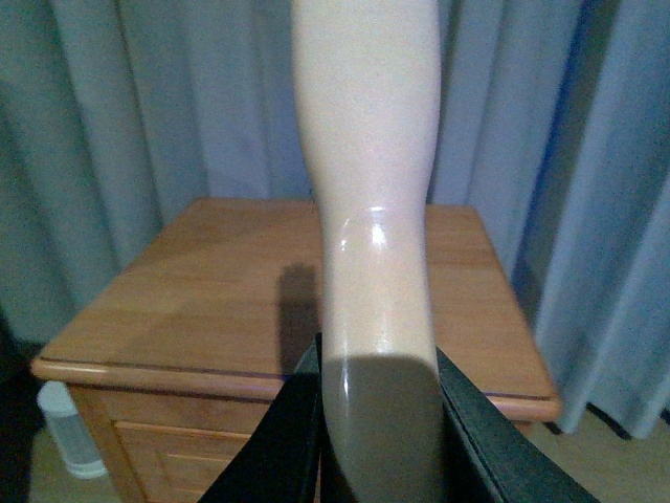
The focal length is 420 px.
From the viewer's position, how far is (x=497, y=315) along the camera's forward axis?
46.6 centimetres

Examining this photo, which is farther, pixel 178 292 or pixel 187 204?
pixel 187 204

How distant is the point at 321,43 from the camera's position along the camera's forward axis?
94mm

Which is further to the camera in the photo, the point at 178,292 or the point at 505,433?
the point at 178,292

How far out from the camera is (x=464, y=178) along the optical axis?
684mm

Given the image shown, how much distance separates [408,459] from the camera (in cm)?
7.1

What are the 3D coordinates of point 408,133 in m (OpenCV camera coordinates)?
(0.016, -0.027, 0.091)

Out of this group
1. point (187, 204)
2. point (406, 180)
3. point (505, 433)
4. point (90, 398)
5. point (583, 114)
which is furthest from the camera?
point (187, 204)

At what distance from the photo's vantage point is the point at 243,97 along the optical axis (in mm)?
642

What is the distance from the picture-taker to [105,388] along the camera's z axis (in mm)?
411

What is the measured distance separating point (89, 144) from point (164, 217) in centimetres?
17.6

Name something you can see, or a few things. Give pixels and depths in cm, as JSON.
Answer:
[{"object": "pale brush handle", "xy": [367, 158], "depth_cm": 8.8}]

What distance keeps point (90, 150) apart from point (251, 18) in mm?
335

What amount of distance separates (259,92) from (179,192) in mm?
243

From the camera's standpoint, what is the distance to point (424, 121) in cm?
9.3

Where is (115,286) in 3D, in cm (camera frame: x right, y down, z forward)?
(-27.6, 3.8, 52.1)

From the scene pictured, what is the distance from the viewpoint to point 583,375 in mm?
730

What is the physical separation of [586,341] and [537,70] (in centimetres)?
46.0
